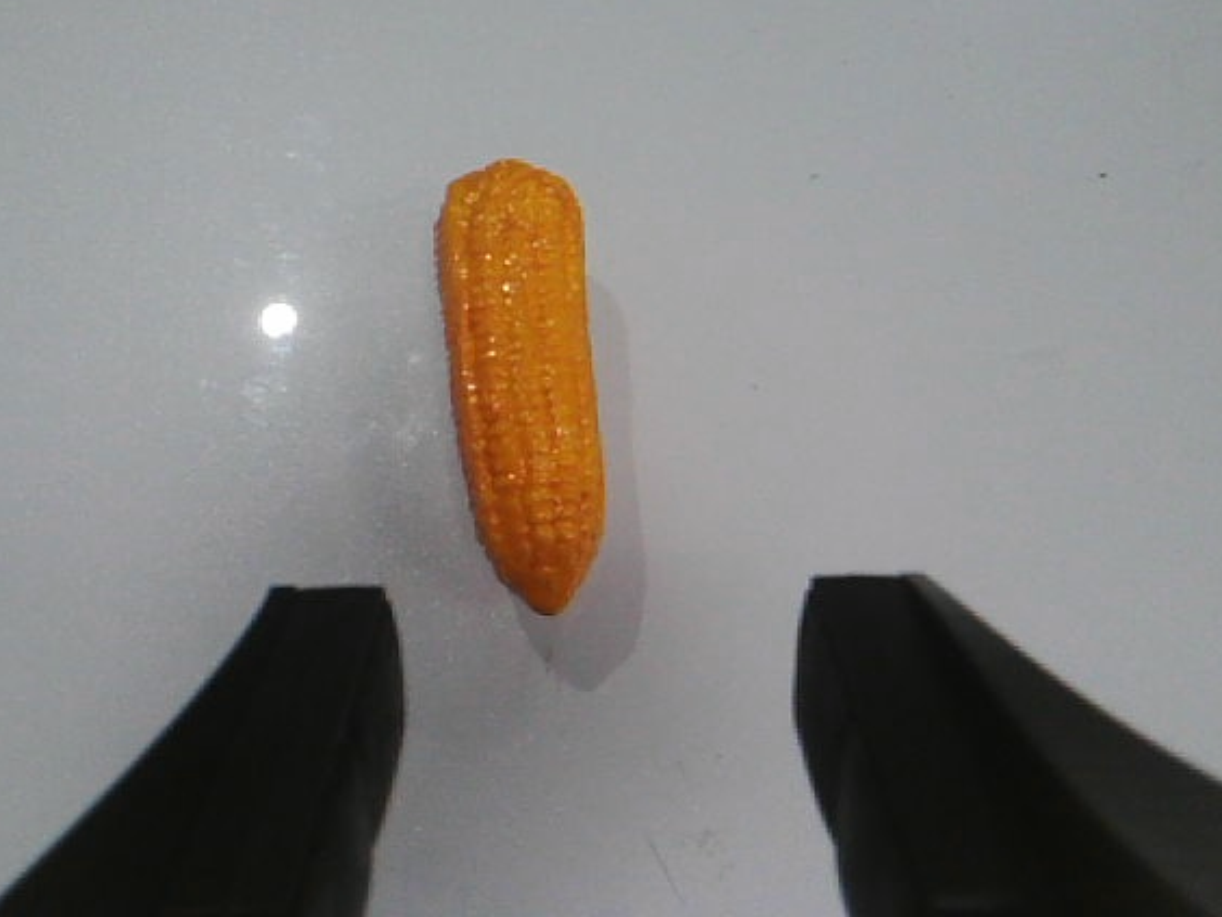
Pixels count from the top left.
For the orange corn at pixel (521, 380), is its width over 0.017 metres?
Yes.
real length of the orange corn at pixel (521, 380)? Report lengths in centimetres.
It measures roughly 13.4 centimetres.
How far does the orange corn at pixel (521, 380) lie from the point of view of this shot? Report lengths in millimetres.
Depth: 292 millimetres.
